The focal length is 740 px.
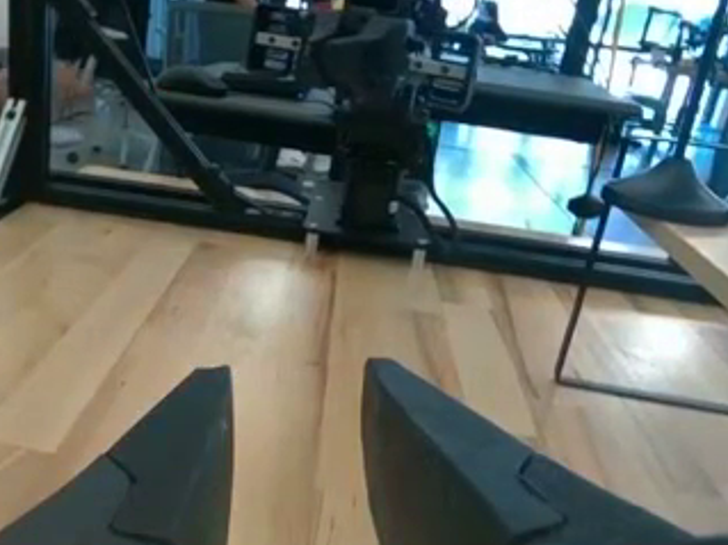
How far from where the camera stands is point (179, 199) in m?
0.79

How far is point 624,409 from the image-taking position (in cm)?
54.8

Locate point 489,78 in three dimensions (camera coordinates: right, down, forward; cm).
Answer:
(18.6, -29.9, 118.2)

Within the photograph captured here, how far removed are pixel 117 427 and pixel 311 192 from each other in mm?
474

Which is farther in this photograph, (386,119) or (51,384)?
(386,119)

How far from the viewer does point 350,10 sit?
1.910ft

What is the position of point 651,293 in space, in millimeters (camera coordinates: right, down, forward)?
(278, 20, 790)

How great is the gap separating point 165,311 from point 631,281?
47.3cm

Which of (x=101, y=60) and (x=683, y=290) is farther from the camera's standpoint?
(x=683, y=290)

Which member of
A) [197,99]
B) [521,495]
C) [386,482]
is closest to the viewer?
[521,495]

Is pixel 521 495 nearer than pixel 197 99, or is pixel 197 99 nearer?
pixel 521 495

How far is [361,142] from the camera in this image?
0.73 m

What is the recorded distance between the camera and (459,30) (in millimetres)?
591

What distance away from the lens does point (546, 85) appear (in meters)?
1.21

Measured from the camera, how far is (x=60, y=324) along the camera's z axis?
0.50 metres

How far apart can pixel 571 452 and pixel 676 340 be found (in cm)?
25.3

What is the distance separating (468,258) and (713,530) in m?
0.38

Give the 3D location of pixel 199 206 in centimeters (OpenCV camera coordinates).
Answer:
(-17.5, -7.0, 76.4)

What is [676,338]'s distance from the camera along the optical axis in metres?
0.69

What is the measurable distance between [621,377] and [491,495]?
0.56 meters

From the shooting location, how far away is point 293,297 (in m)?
0.63

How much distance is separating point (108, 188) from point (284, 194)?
0.718ft

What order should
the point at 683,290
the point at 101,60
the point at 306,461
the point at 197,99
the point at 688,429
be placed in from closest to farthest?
the point at 306,461, the point at 688,429, the point at 101,60, the point at 683,290, the point at 197,99
